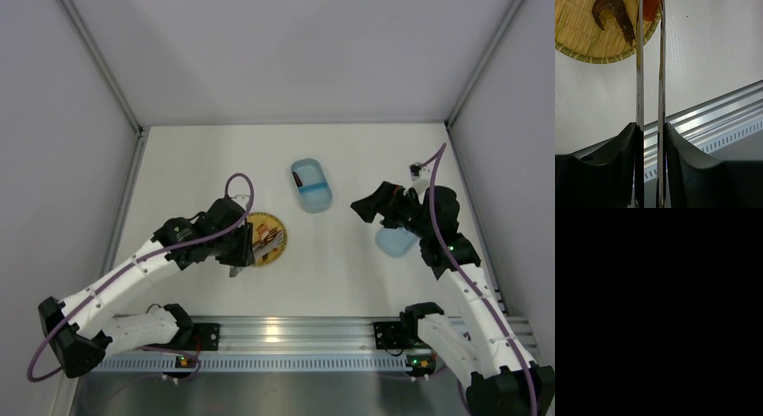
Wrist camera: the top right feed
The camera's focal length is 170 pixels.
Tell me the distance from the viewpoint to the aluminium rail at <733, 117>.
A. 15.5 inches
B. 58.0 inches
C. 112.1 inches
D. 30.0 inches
A. 15.5 inches
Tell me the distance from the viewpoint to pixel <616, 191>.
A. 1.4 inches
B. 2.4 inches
B. 2.4 inches
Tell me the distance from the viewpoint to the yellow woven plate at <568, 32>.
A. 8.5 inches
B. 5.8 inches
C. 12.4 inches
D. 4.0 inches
A. 8.5 inches
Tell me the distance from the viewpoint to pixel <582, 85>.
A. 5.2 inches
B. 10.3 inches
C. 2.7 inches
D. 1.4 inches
B. 10.3 inches
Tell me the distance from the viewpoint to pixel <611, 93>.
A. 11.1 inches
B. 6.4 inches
A. 11.1 inches
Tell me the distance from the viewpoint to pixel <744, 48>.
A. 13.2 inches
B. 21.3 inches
A. 13.2 inches
